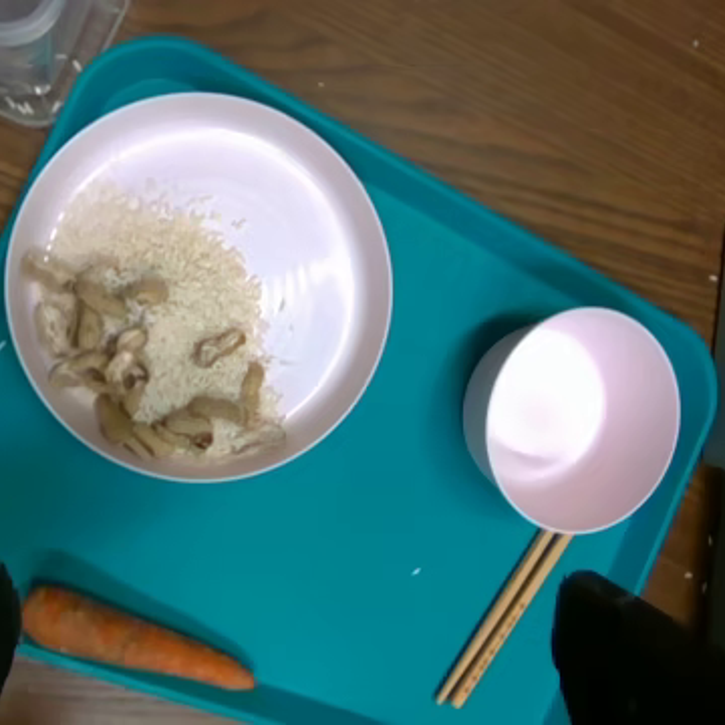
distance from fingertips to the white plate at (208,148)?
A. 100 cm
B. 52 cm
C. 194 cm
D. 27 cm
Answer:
D
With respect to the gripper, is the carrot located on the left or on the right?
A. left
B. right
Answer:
A
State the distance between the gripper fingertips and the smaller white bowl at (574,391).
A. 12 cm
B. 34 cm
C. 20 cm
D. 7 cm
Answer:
B
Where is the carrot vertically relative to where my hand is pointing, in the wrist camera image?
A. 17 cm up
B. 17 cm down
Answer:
B
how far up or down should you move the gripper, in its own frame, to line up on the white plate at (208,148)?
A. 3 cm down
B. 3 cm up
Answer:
B
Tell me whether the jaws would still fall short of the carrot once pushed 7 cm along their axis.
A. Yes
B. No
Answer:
A
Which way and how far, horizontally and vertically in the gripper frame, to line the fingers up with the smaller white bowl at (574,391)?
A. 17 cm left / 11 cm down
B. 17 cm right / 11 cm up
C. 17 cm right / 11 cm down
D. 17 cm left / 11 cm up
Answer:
C
